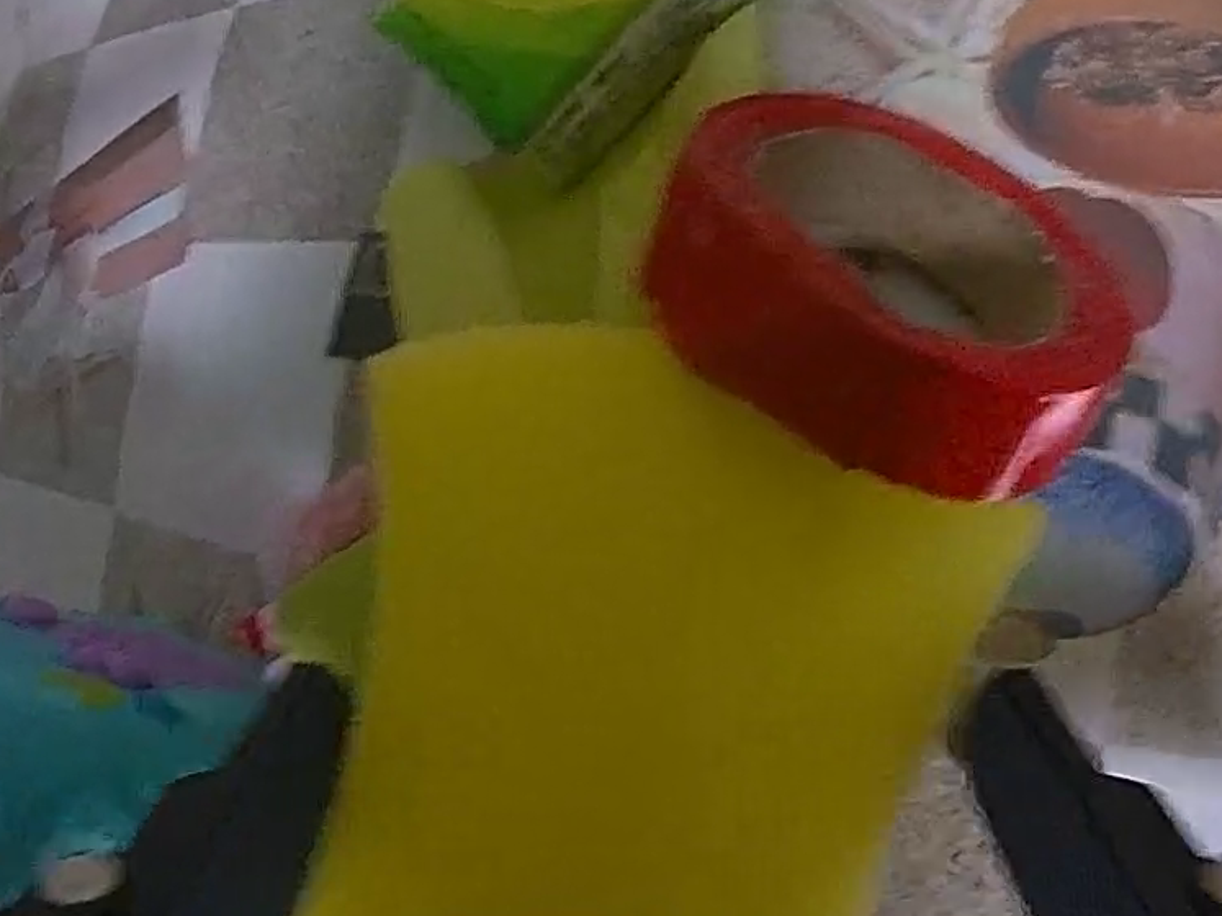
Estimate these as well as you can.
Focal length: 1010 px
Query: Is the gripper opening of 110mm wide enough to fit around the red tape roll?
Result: yes
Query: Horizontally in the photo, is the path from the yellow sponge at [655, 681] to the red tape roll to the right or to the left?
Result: right
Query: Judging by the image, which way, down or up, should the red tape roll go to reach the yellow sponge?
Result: down
